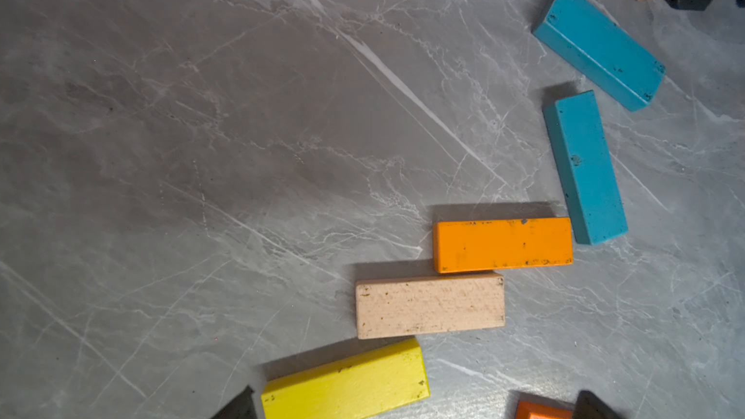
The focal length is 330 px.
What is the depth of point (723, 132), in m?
0.242
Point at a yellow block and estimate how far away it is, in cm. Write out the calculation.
Position in the image: (343, 390)
Endpoints: (265, 417), (424, 368)
Size in the image = √((424 − 265)² + (417 − 368)²) = 166 px
True size ≈ 8.7 cm
Depth = focal length × true size ÷ size in the image = 330 × 8.7 ÷ 166 = 17.3 cm
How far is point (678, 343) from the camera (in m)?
0.234
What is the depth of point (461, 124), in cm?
20.6
